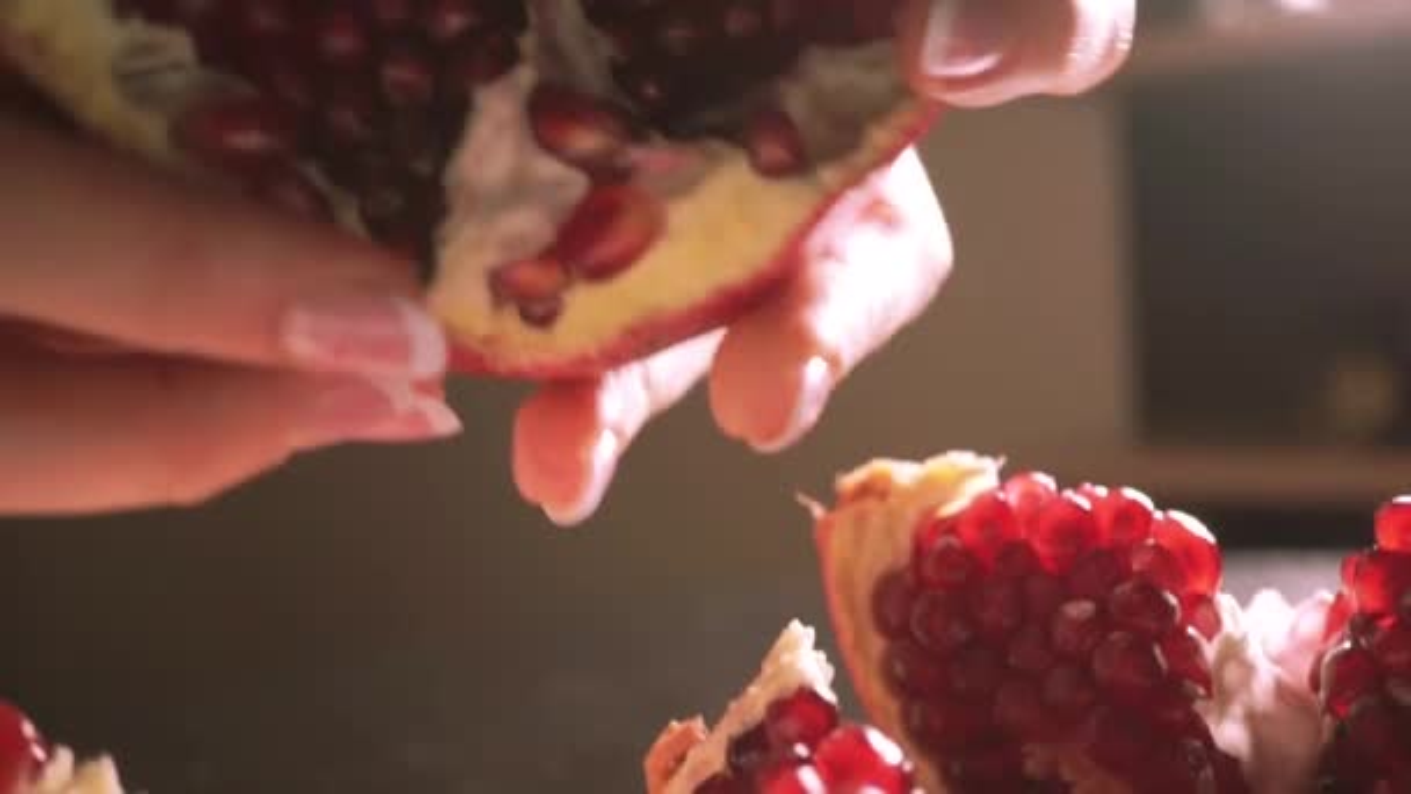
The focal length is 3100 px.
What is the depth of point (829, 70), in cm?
26.4
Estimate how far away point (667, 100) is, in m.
0.265
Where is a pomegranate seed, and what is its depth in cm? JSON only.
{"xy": [237, 133], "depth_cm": 25.2}
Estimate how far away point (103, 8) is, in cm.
25.5
